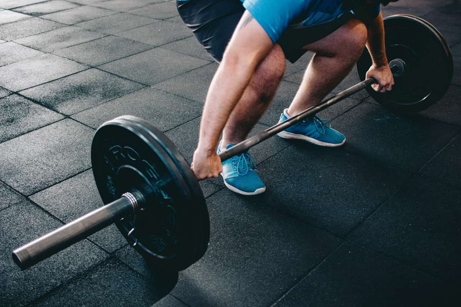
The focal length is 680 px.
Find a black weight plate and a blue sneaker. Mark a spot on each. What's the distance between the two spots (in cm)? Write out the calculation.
Black weight plate: pixel (159, 186), depth ≈ 184.6 cm
Blue sneaker: pixel (313, 131), depth ≈ 265.4 cm
Offset across the image ≈ 54.3 cm
Depth offset = 265.4 - 184.6 = 80.8 cm
Distance = sqrt(offset across the image^2 + depth offset^2) = sqrt(54.3^2 + 80.8^2) = 97.4 cm
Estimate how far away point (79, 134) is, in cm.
280.3
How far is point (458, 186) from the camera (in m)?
2.386
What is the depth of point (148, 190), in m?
1.872
